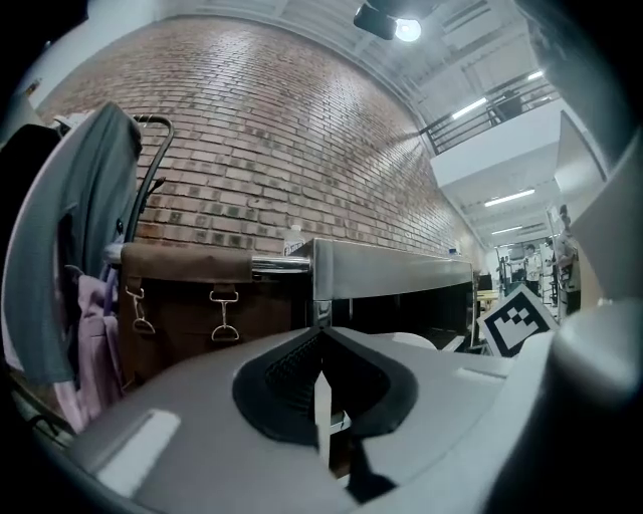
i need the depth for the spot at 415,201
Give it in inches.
About 56.5 in.

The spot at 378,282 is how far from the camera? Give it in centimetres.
About 21.7 cm.

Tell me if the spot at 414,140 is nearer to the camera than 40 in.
No.

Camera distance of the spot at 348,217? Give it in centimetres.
About 86.7 cm.

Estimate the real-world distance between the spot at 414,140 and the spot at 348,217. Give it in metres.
About 2.586 m.

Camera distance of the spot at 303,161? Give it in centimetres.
About 77.0 cm.

